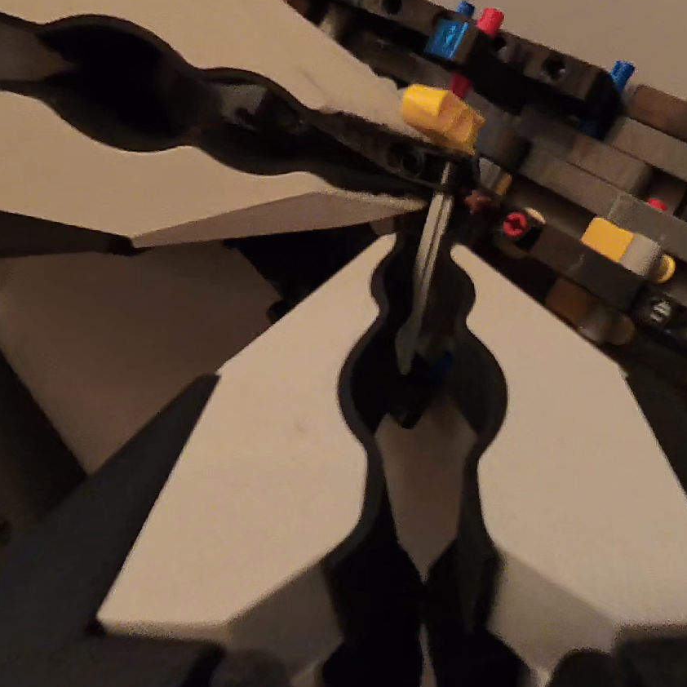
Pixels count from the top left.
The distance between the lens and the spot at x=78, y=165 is 0.142 meters.
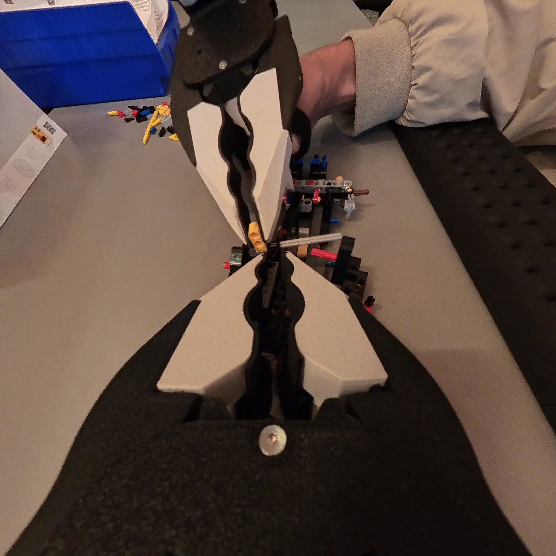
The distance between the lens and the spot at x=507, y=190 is 0.203 meters.
